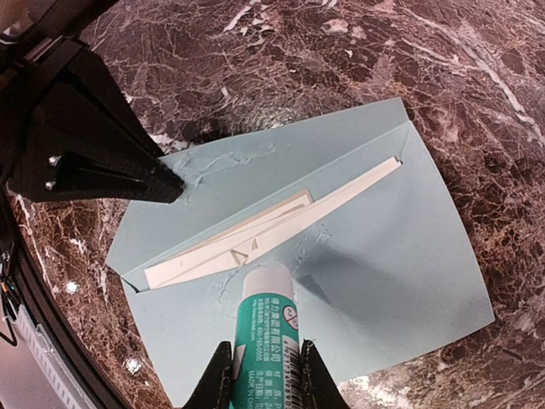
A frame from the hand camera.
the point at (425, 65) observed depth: 5 in
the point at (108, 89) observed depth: 4 in
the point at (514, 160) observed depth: 4 in
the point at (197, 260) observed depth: 7 in
